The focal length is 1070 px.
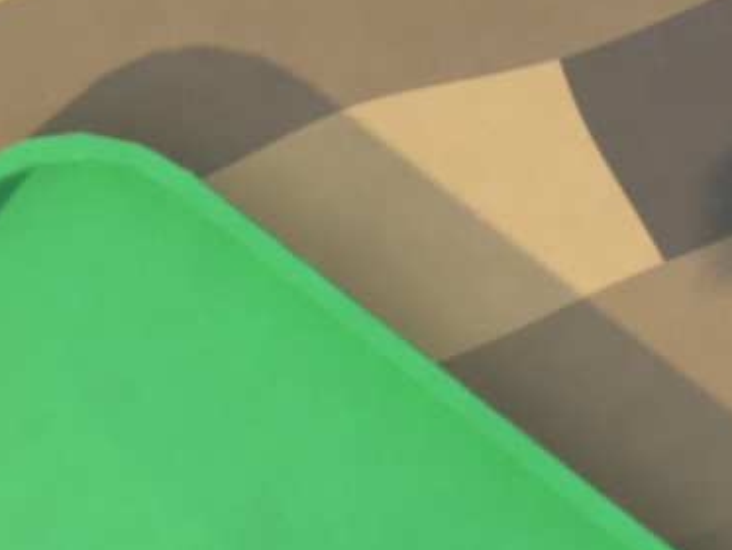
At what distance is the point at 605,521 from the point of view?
0.627ft

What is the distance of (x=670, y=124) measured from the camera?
0.654 ft

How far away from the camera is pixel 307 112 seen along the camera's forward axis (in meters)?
0.194

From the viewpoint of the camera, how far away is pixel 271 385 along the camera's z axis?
0.638 ft

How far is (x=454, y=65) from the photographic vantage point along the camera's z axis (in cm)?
19.5
